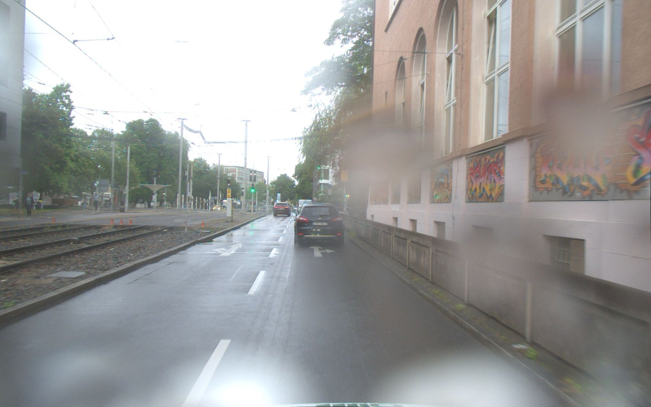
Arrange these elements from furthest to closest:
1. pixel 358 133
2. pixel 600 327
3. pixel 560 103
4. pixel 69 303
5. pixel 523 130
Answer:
pixel 358 133
pixel 523 130
pixel 560 103
pixel 69 303
pixel 600 327

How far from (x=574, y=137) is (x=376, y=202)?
2295 cm

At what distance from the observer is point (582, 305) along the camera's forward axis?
4.66 meters

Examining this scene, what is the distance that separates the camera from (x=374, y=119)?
115 feet

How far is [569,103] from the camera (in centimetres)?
1011

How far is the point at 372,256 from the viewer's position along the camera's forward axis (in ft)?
49.8

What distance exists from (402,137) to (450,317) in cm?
2078

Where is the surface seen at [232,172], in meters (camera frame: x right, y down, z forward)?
(-7.66, -2.05, 42.53)

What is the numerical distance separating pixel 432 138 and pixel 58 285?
1354 cm

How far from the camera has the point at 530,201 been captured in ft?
35.7

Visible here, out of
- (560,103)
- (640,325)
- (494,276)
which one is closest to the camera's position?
(640,325)

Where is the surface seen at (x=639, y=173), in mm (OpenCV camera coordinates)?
(4033, -330, 7140)

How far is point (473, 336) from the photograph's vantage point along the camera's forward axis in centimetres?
641

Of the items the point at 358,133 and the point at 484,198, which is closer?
the point at 484,198

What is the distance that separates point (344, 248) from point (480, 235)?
5.49 meters

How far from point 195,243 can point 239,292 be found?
10.4 meters

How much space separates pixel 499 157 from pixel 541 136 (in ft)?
6.91

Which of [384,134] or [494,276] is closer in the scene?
[494,276]

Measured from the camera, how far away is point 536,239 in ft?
34.2

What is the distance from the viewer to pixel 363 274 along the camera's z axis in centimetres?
1166

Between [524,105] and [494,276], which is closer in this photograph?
[494,276]

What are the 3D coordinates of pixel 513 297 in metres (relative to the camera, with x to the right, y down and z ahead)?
(2.06, 1.05, 6.18)

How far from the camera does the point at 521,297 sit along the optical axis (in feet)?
19.5
